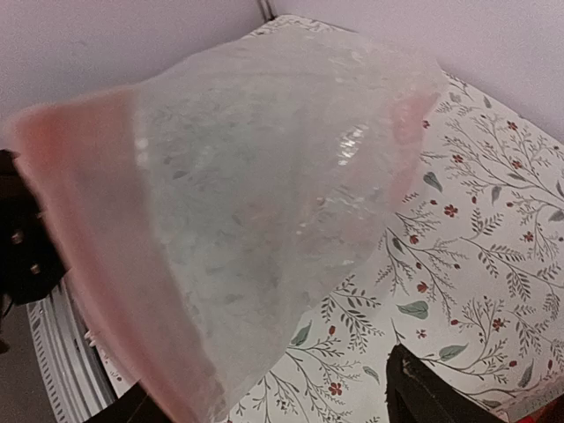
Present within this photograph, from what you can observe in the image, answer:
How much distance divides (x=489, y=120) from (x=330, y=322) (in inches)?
14.38

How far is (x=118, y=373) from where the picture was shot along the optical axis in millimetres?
319

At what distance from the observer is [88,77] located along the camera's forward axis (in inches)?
20.66

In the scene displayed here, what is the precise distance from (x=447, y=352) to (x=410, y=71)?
434 millimetres

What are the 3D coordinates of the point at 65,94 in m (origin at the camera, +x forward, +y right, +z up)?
(0.510, -0.481, 0.254)

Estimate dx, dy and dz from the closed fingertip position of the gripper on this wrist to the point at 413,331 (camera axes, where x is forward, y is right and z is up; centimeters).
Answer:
(17.4, 13.0, -7.1)

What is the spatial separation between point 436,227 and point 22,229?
1.189ft

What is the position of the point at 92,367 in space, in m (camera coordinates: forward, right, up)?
(0.330, -0.273, -0.226)

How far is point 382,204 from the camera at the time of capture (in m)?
0.345

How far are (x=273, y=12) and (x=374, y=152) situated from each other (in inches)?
22.56

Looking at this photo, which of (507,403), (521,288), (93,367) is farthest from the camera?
(93,367)

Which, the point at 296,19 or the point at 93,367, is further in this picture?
the point at 296,19

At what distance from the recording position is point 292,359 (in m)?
0.285

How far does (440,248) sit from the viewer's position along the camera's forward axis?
300 millimetres

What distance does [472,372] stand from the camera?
8.96 inches

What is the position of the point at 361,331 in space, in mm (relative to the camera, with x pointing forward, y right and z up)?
(282, 80, -124)

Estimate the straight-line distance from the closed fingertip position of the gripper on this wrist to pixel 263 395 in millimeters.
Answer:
229

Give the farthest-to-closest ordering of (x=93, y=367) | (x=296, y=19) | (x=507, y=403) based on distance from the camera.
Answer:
(x=296, y=19) → (x=93, y=367) → (x=507, y=403)

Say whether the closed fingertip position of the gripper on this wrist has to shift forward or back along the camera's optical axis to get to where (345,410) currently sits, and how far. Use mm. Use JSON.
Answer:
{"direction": "forward", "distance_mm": 152}

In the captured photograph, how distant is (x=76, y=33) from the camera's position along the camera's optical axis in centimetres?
44.5

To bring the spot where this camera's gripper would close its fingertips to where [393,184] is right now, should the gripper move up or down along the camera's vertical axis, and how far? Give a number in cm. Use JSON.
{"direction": "up", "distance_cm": 8.3}

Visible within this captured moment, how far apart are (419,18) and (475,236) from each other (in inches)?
14.65

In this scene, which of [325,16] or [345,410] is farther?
[325,16]

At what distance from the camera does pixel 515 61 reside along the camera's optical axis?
313 mm

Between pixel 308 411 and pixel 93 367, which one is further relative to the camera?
pixel 93 367

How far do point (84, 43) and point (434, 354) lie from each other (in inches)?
30.98

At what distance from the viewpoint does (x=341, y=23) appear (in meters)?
0.557
